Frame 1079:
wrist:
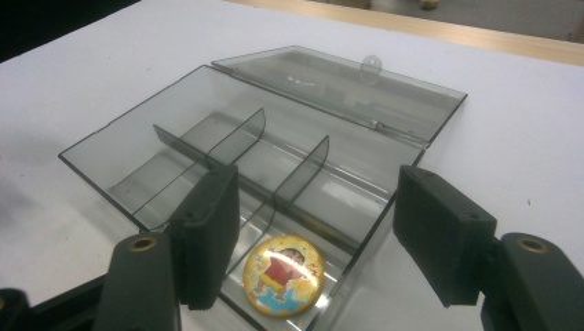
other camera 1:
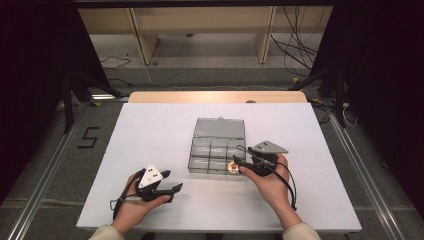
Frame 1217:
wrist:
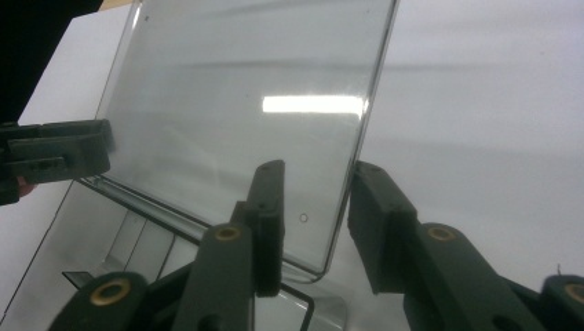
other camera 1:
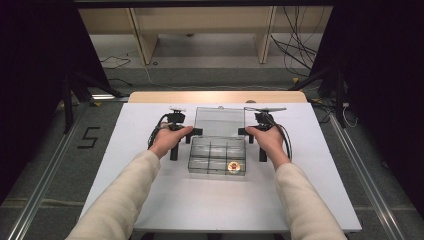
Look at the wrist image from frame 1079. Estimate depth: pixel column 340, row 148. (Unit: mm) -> 230
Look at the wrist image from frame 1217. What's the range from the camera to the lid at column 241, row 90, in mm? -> 214
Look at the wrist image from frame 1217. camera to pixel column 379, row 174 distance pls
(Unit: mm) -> 91
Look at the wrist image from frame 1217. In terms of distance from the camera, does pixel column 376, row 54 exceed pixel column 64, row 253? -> no
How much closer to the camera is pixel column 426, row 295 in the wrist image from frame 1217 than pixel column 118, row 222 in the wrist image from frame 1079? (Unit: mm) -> 142
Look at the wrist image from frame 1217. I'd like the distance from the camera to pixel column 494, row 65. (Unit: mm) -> 138
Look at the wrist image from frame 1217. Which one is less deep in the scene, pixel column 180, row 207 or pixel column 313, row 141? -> pixel column 313, row 141
